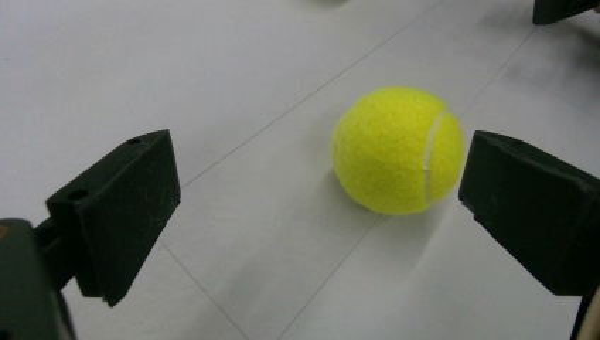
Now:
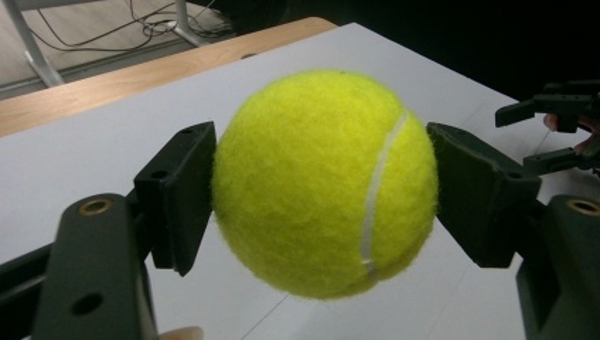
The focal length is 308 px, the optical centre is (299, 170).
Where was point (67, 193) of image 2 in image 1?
out of view
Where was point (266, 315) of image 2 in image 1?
[199, 174]
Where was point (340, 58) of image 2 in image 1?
out of view
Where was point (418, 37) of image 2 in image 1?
out of view
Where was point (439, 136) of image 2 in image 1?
on the gripper
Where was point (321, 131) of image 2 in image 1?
moved
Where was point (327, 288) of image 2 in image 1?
moved
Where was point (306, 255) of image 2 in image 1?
moved
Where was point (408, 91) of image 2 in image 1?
out of view
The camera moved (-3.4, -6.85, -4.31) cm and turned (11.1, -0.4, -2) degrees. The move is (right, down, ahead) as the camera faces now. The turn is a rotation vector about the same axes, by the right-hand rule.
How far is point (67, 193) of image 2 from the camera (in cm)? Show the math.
Same point in image 1: out of view, so can't triangulate
Estimated depth: about 26.7 cm
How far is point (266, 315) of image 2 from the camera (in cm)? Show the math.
Same point in image 1: (199, 174)
Lens distortion: small
Corrected for the turn = (199, 174) rotated by (-11.1, 0.4, 2) degrees = (198, 231)
Disparity in y = 231 - 315 = -84 px
Pixels from centre = 231 - 170 = 61 px
Depth = (focal length * move down - pixels from centre * move ahead) / disparity = (308 * (-6.85) - 61 * (-4.31)) / (-84) = (-2109.8 - (-262.91)) / (-84) = -1846.89 / (-84) = 22.0 cm
